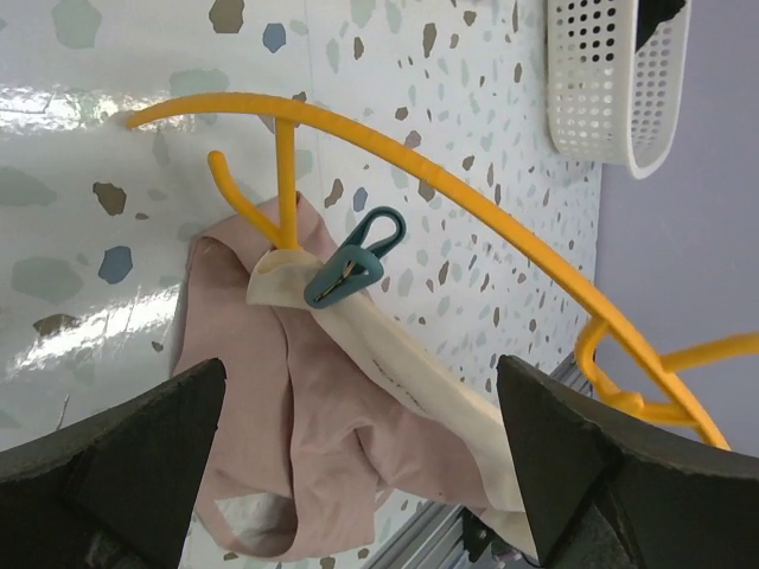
> In the image, should the teal clip at pixel [351, 269] move up or down to reach the basket at pixel [612, 95]?
up
> Seen from the wrist camera, is moving the teal clip at pixel [351, 269] toward the basket at pixel [612, 95] a move to the right or to the left?
right
> In camera depth, does carrying the basket at pixel [612, 95] to the teal clip at pixel [351, 269] take it farther from the lens or closer to the lens?
closer
